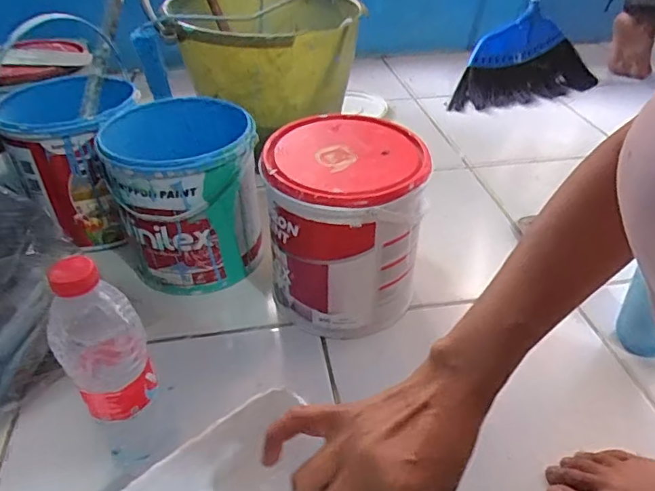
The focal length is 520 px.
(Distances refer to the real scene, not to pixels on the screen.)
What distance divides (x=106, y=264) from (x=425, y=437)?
537 mm

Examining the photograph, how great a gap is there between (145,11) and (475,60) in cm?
75.4

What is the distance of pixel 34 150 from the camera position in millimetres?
630

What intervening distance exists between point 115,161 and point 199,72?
30.9cm

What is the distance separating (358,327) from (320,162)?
0.649 feet

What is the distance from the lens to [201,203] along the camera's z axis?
22.88 inches

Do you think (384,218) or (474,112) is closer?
(384,218)

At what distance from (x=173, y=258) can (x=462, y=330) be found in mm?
395

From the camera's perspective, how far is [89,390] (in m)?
0.40

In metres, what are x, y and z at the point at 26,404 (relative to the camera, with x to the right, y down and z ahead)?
(-0.309, 0.163, 0.529)

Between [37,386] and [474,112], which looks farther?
[474,112]

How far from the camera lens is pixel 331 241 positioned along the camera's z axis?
0.52 m

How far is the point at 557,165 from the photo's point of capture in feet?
3.15

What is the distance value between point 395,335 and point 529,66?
2.989ft

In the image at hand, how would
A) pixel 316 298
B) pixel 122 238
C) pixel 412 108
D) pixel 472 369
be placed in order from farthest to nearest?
1. pixel 412 108
2. pixel 122 238
3. pixel 316 298
4. pixel 472 369

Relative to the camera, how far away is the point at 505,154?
1.13 m

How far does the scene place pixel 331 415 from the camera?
0.31 metres

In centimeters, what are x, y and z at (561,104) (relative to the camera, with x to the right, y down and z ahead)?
(52.4, -31.6, 115.9)

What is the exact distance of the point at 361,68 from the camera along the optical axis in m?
1.26

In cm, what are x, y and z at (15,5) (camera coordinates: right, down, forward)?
(-73.8, -56.8, 122.4)

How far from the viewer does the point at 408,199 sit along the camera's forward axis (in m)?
0.51

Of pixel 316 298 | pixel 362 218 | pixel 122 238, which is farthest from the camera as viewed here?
pixel 122 238

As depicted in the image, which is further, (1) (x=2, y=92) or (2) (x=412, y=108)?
(2) (x=412, y=108)
